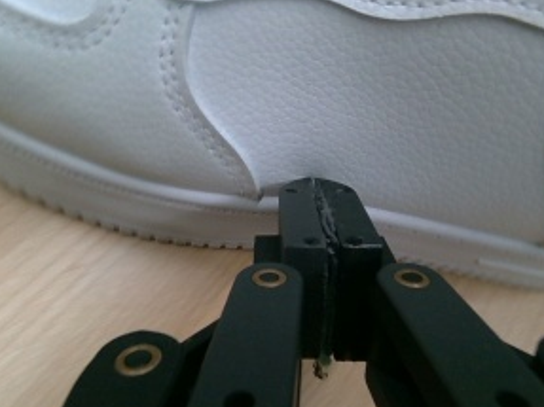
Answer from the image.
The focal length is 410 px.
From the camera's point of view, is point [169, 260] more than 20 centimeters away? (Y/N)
N
